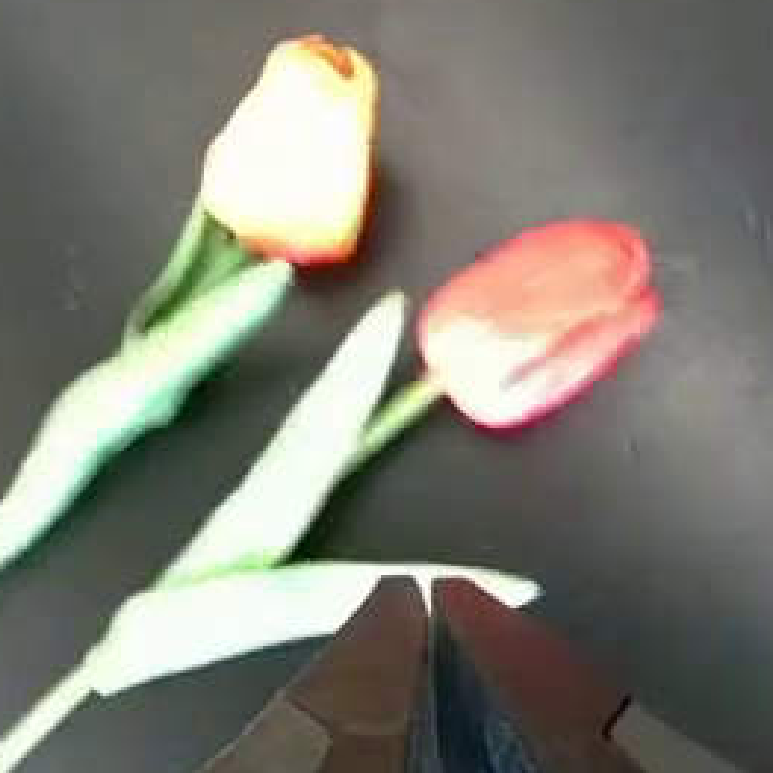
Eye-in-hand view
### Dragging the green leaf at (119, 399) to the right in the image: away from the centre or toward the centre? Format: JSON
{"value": "toward the centre"}

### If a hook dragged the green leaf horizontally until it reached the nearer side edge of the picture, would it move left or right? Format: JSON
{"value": "left"}

